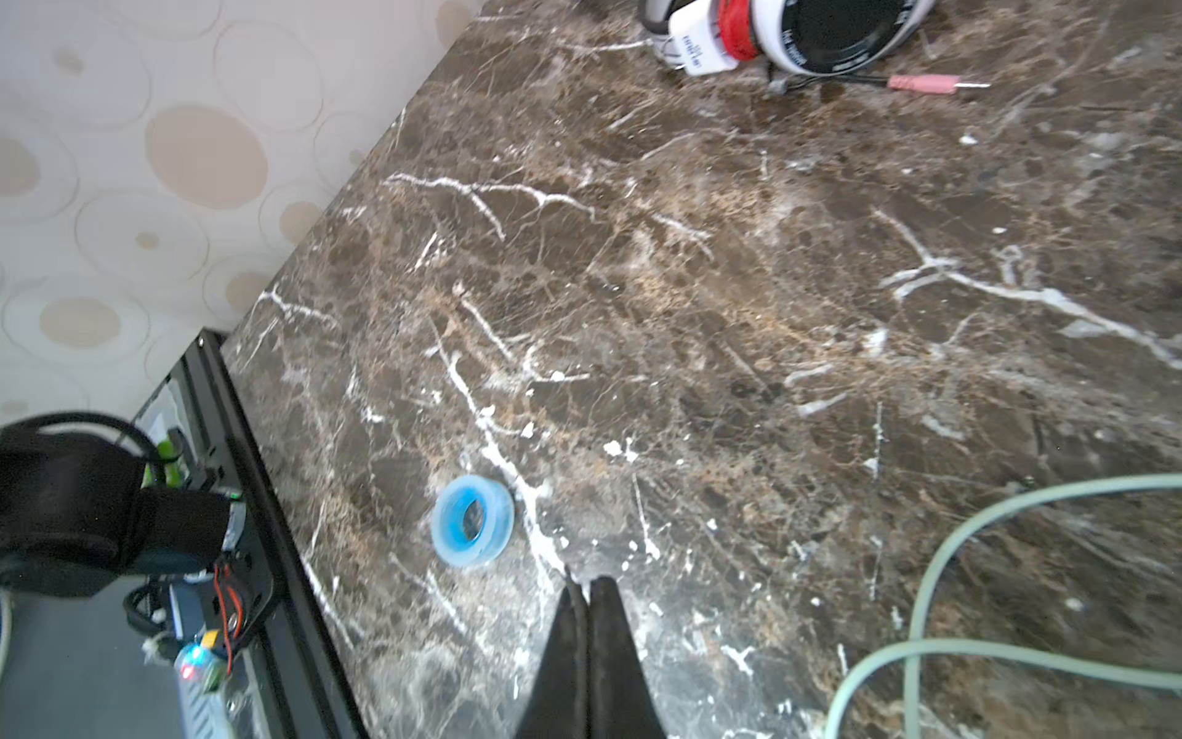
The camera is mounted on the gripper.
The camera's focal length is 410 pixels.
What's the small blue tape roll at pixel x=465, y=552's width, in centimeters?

5 centimeters

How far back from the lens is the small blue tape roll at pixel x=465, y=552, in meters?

0.24 meters

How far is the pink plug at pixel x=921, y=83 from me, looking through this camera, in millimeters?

241 millimeters

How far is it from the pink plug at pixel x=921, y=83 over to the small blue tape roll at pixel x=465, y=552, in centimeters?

37 centimeters

